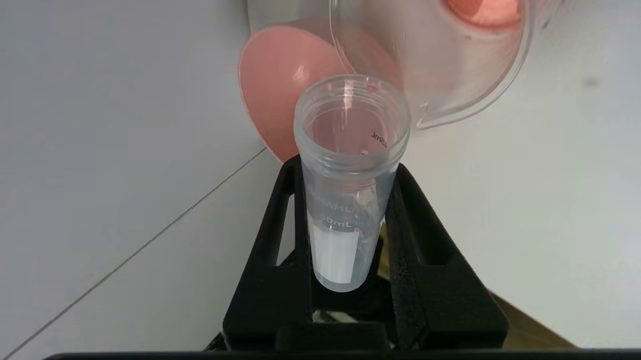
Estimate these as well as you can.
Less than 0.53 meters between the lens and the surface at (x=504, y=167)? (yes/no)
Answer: yes
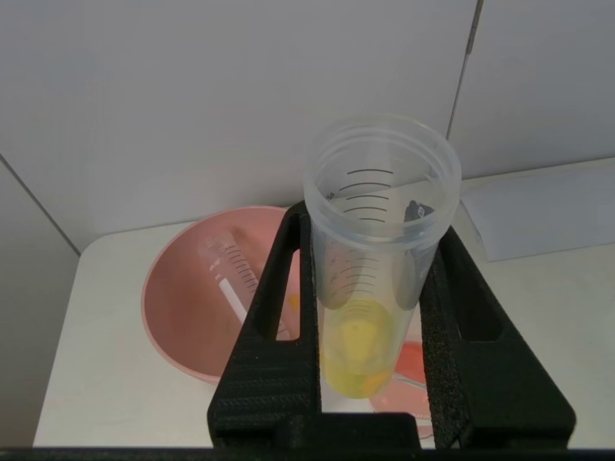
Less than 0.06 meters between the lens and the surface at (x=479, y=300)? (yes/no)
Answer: no
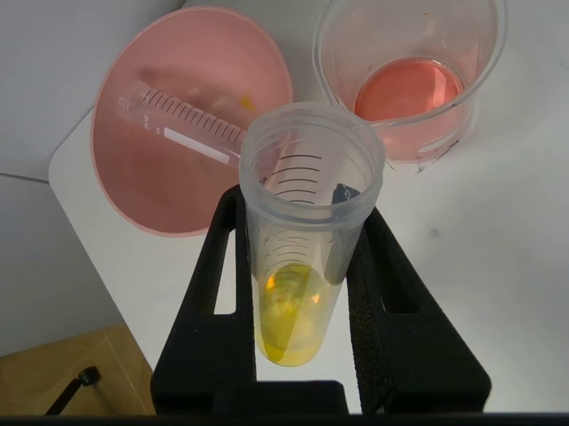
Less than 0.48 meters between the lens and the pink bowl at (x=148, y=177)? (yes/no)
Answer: yes
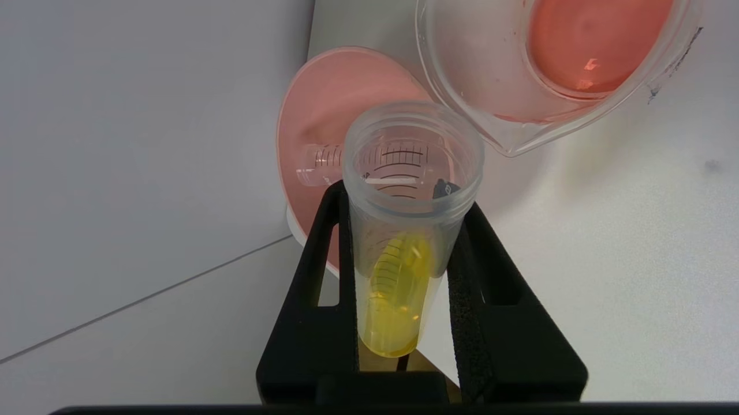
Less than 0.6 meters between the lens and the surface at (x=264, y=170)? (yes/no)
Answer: yes
